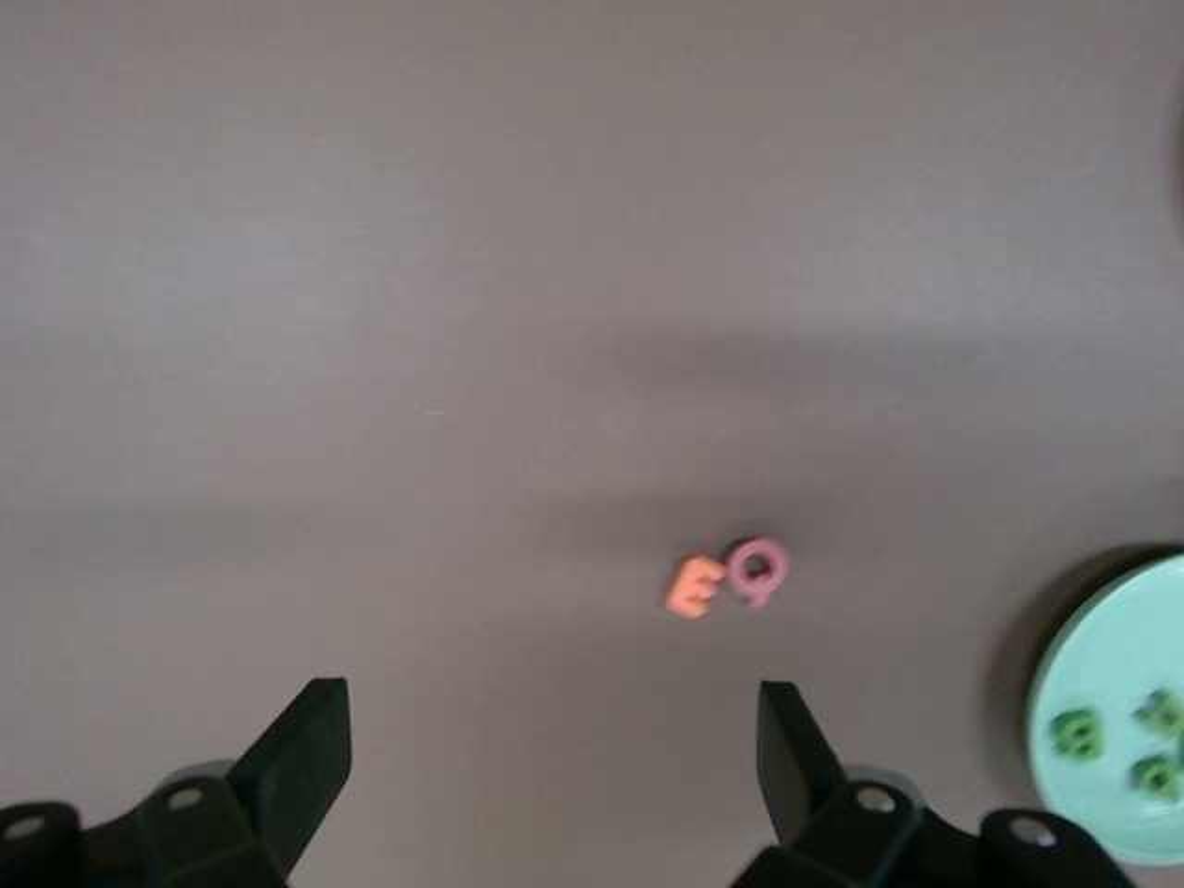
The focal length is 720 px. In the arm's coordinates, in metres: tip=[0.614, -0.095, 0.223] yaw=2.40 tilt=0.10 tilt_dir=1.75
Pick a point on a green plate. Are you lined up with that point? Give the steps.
Green plate: at (1116, 652)
Going straight down, the gripper lands at: (544, 504)
Offset right in the image ≈ 0.343 m
Offset up in the image ≈ -0.105 m
Image right, in the arm's axes = (cos(yaw), sin(yaw)) = (cos(2.40), sin(2.40)) = (-0.737, 0.675)
Image up, in the arm's axes = (-sin(yaw), cos(yaw)) = (-0.675, -0.737)
Move = offset right × image right + offset up × image up = 0.343 × (-0.737, 0.675) + (-0.105) × (-0.675, -0.737) = (-0.182, 0.309) m
Goal = tip + move = (0.614, -0.095) + (-0.182, 0.309) = (0.432, 0.214) m
Distance to move = √((-0.182)² + 0.309²) = 0.359 m
Lined up (within 0.02 m)? 0.359 ≥ 0.02, so no
